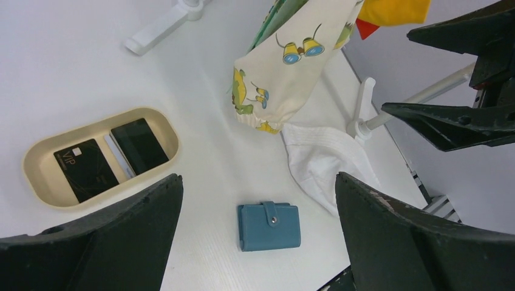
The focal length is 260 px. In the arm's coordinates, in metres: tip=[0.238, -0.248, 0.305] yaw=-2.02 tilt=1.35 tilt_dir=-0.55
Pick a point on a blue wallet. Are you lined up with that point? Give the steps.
Blue wallet: at (269, 224)
Going straight down, the gripper lands at: (180, 237)
Offset right in the image ~ 0.138 m
Offset up in the image ~ 0.024 m
Image right, in the arm's axes = (cos(yaw), sin(yaw)) = (cos(-2.02), sin(-2.02)) = (-0.434, -0.901)
Image up, in the arm's axes = (-sin(yaw), cos(yaw)) = (0.901, -0.434)
Move = offset right * image right + offset up * image up = 0.138 * (-0.434, -0.901) + 0.024 * (0.901, -0.434) = (-0.038, -0.135) m
Target = tip + move = (0.238, -0.248) + (-0.038, -0.135) = (0.200, -0.383) m
Length of the move = sqrt((-0.038)**2 + (-0.135)**2) = 0.140 m
Lined up (within 0.02 m)? 0.140 >= 0.02, so no
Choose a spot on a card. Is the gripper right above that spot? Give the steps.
Card: at (81, 159)
Going straight down, the gripper lands at: (180, 237)
Offset right in the image ~ -0.152 m
Offset up in the image ~ 0.100 m
Image right, in the arm's axes = (cos(yaw), sin(yaw)) = (cos(-2.02), sin(-2.02)) = (-0.434, -0.901)
Image up, in the arm's axes = (-sin(yaw), cos(yaw)) = (0.901, -0.434)
Move = offset right * image right + offset up * image up = -0.152 * (-0.434, -0.901) + 0.100 * (0.901, -0.434) = (0.156, 0.094) m
Target = tip + move = (0.238, -0.248) + (0.156, 0.094) = (0.394, -0.154) m
Length of the move = sqrt(0.156**2 + 0.094**2) = 0.182 m
Lined up (within 0.02 m)? 0.182 >= 0.02, so no
